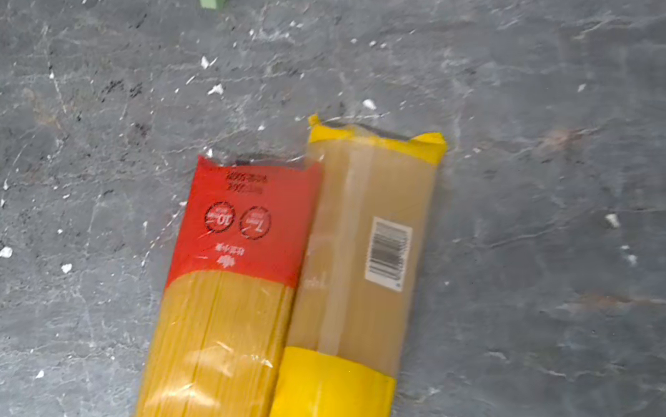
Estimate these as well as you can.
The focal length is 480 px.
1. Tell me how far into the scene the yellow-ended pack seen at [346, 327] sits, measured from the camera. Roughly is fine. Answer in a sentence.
The camera is 0.28 m from the yellow-ended pack seen at [346, 327].
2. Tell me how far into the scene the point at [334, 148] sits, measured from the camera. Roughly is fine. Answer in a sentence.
The camera is 0.33 m from the point at [334, 148].
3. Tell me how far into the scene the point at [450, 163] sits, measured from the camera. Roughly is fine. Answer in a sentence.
The camera is 0.36 m from the point at [450, 163].
